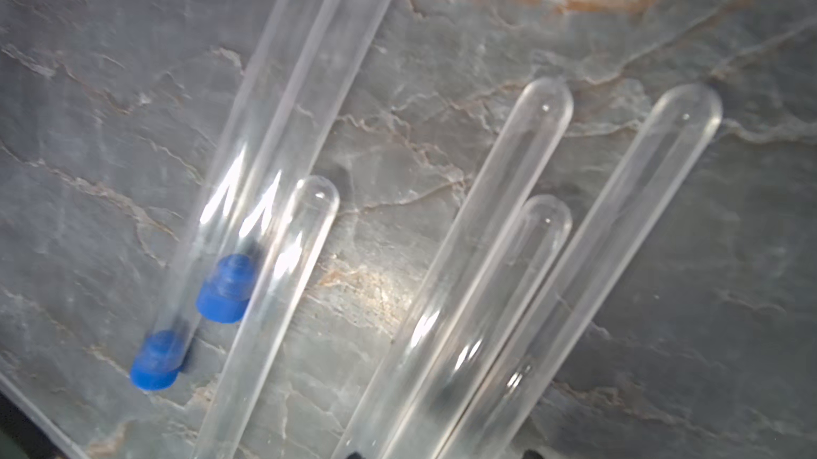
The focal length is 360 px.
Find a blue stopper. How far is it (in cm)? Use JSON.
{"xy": [224, 294], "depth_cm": 12.0}
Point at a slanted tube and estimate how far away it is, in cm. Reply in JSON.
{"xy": [677, 131], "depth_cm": 8.6}
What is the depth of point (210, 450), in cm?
14.9
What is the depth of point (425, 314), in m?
0.112
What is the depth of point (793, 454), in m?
0.090
